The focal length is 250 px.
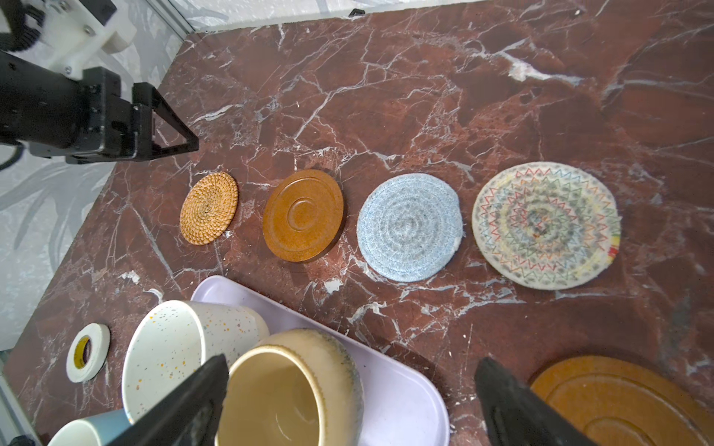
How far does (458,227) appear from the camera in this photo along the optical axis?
23.8 centimetres

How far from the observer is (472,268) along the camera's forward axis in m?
0.229

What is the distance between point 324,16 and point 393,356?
0.506 metres

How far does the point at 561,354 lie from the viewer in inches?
7.48

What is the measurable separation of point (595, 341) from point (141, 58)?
861mm

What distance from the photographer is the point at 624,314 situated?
0.606 feet

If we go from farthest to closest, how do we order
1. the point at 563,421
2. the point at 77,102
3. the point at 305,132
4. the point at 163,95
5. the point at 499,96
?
the point at 163,95 > the point at 305,132 > the point at 499,96 > the point at 77,102 > the point at 563,421

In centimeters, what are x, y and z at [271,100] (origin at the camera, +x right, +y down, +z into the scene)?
(-12.0, -18.4, 39.9)

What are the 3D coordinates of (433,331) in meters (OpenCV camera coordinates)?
(0.076, 0.089, 0.224)

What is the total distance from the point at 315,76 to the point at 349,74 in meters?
0.058

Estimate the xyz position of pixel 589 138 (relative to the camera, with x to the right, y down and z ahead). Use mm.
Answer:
(219, -73, 227)

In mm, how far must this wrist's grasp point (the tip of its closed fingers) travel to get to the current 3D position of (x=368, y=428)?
169

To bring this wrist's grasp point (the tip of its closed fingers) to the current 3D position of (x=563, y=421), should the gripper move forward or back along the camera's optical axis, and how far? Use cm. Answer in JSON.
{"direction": "back", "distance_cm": 3.1}

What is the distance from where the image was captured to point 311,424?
21.4 cm

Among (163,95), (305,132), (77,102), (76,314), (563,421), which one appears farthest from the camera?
(163,95)

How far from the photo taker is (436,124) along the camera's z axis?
0.285 m

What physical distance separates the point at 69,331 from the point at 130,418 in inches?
14.03

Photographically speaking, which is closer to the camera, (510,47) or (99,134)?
(99,134)

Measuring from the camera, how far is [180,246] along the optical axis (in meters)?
0.374

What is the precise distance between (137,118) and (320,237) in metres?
0.197

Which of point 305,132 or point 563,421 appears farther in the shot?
point 305,132

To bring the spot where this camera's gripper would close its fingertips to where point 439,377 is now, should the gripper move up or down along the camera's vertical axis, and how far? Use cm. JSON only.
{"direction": "down", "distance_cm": 7.0}

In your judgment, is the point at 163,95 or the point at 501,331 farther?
the point at 163,95

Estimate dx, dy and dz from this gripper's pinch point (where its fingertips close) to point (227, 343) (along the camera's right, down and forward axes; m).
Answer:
(-0.097, 0.041, 0.112)

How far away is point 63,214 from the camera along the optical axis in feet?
1.674

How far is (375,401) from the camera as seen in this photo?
22.1cm

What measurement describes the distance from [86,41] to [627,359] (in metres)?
0.489
